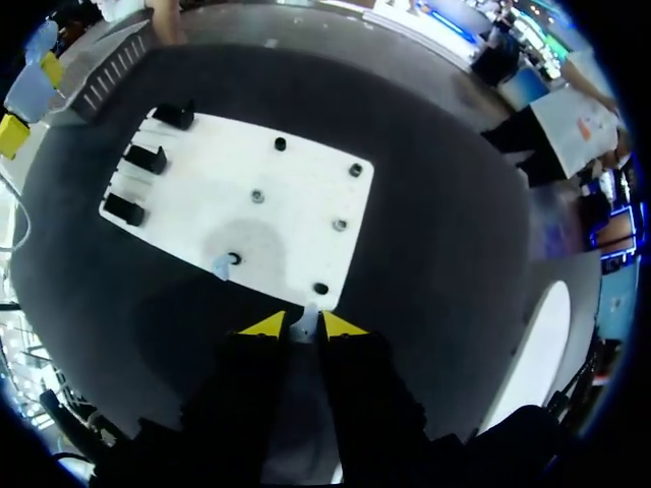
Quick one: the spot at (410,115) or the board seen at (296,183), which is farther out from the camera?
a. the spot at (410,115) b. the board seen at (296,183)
a
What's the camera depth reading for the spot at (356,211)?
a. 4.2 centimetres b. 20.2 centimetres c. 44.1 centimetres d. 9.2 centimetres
b
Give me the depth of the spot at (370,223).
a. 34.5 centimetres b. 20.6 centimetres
b
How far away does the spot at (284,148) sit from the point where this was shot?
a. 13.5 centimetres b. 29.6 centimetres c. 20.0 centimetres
c
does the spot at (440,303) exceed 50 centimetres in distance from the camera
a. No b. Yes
a
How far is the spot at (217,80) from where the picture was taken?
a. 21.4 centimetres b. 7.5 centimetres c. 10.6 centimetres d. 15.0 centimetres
a
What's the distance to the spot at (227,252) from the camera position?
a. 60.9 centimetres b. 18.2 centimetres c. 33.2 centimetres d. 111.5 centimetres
b
